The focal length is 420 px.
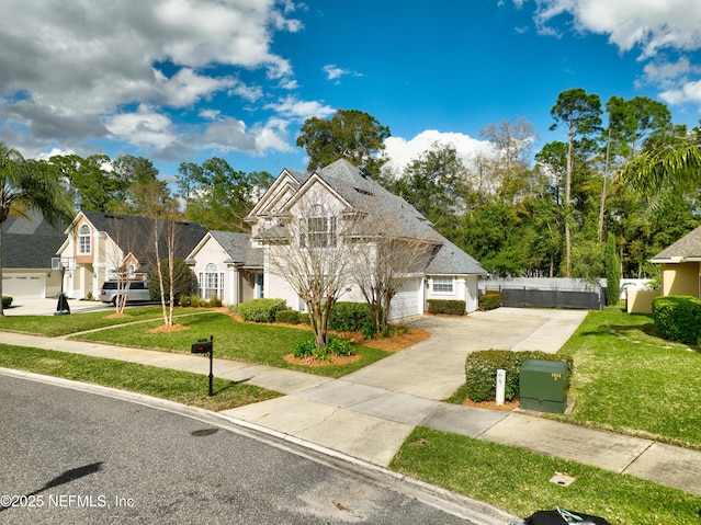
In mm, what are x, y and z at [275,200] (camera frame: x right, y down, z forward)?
(-4070, -3413, 23010)

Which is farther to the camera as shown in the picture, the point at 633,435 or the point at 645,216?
the point at 645,216

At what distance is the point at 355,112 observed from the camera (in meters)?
48.2

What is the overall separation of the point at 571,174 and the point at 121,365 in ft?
142

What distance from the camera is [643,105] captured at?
44.2 metres

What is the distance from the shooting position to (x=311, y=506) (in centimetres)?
559

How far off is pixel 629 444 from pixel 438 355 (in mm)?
8069

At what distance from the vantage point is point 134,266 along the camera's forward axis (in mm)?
32166

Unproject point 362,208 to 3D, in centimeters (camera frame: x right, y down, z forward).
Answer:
(58, -257, 2013)

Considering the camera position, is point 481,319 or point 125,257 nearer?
point 481,319

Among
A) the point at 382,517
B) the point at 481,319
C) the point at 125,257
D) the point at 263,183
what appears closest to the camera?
the point at 382,517

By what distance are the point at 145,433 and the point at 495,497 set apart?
249 inches

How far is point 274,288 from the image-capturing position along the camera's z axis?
24526 millimetres

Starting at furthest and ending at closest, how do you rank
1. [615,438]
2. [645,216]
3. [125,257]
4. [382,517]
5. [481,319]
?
[125,257], [481,319], [645,216], [615,438], [382,517]

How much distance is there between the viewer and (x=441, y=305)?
26367mm

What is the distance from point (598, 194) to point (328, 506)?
4761 cm

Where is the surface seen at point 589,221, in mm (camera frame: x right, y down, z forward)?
(23734, -4032, 41906)

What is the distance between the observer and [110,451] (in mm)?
7190

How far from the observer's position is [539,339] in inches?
715

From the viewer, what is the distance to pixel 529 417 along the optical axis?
8.84 m

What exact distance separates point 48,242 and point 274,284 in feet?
92.7

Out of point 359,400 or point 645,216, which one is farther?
point 645,216

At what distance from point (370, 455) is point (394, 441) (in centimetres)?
74
